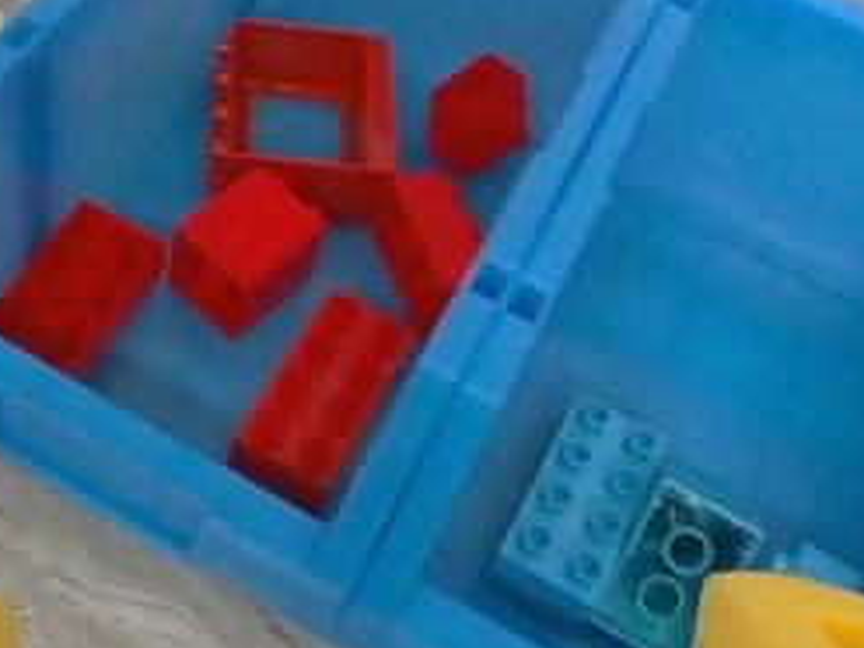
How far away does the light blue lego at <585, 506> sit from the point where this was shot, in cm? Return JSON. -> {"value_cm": 40.4}
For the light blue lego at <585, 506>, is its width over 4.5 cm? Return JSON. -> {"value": false}
